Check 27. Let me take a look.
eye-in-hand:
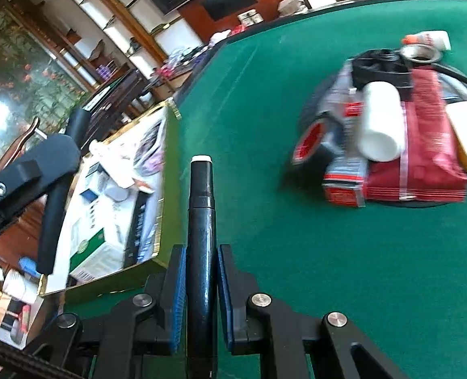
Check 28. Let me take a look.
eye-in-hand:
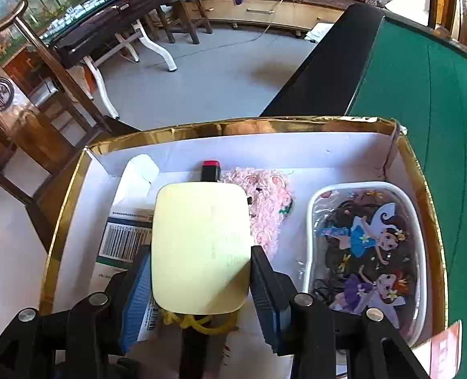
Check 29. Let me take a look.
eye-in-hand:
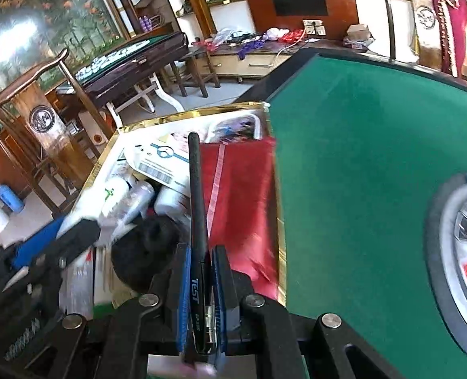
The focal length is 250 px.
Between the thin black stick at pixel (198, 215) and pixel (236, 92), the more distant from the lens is pixel (236, 92).
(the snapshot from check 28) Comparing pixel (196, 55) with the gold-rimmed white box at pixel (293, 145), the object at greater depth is pixel (196, 55).
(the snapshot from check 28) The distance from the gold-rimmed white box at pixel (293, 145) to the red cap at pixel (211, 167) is five centimetres.
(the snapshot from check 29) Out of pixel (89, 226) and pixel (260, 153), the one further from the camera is pixel (260, 153).
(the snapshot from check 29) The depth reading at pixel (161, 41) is one hundred thirty-six centimetres.
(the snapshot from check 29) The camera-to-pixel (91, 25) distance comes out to two hundred nine centimetres.
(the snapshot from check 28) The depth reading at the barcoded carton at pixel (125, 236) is thirteen centimetres.
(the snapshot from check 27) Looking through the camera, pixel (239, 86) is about forty centimetres away.
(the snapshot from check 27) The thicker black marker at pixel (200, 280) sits ten centimetres from the camera.
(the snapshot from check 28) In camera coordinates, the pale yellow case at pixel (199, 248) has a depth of ten centimetres.
